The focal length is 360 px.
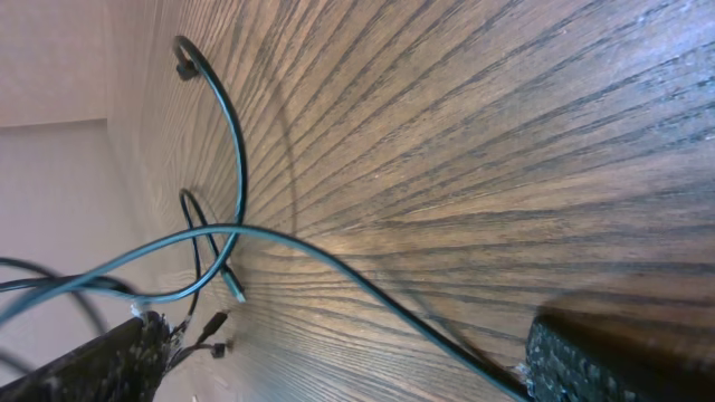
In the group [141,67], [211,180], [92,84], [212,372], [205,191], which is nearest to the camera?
[211,180]

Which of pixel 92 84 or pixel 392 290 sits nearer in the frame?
pixel 392 290

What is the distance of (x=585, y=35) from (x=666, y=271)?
0.161 feet

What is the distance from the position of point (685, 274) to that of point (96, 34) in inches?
27.88

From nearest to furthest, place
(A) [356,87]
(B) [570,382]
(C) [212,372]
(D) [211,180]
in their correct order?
(B) [570,382] → (A) [356,87] → (D) [211,180] → (C) [212,372]

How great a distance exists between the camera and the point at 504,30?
83 millimetres

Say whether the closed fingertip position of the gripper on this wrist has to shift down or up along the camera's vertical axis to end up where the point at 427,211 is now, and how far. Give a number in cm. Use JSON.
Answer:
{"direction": "up", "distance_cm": 3.1}

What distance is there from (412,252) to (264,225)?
126 millimetres

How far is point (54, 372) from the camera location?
0.200ft

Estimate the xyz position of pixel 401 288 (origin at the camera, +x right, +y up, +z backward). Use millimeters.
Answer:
(18, -34, -137)

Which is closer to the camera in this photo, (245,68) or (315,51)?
(315,51)

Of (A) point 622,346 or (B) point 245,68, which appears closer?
(A) point 622,346

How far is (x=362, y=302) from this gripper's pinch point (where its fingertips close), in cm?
6.7

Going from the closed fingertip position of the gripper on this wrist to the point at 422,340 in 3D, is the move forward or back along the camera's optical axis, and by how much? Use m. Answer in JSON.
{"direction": "forward", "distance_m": 0.040}

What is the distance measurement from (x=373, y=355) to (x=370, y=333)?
1.2 cm

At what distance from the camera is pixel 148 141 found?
471 mm

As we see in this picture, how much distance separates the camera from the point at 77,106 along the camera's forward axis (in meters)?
0.731

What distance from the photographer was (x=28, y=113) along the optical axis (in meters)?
0.697

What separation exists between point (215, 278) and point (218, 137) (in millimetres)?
179

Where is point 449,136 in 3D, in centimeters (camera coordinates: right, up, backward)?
(2.7, 1.8, -10.2)

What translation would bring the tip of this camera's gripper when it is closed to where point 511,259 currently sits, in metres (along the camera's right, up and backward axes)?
(0.042, 0.019, -0.002)

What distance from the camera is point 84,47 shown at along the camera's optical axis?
56.2cm

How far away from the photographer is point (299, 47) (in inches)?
5.80

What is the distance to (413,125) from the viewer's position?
111 millimetres

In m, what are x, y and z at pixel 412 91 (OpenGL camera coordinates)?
(0.017, 0.032, -0.108)

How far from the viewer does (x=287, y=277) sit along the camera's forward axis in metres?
0.220
